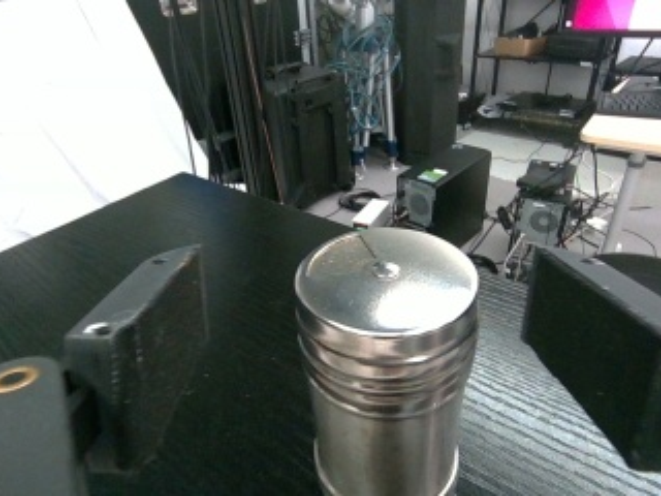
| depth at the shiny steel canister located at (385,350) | 9 cm |
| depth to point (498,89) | 304 cm |
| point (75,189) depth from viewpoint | 164 cm |
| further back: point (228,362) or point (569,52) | point (569,52) |
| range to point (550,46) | 252 cm |
